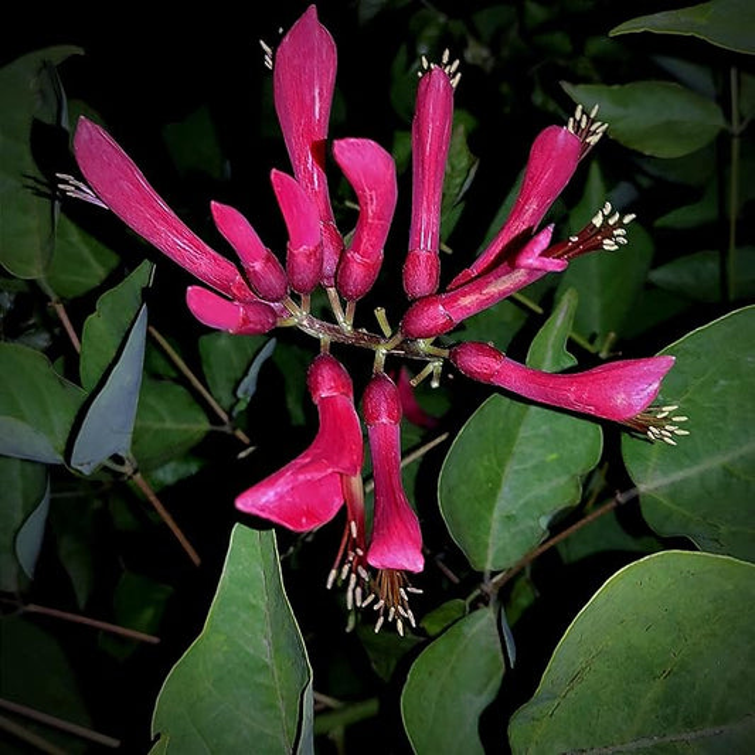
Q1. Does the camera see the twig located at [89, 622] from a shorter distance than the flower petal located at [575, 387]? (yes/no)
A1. No.

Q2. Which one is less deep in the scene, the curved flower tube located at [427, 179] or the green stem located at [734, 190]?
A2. The curved flower tube is closer to the camera.

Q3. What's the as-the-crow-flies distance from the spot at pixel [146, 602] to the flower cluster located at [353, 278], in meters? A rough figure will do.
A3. Best guess: 0.14 m.

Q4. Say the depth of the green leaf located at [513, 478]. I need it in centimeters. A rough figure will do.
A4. 29 cm or so.

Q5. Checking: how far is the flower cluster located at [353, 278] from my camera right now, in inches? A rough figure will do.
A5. Roughly 11 in.

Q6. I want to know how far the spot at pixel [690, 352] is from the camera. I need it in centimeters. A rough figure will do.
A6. Depth: 28 cm.

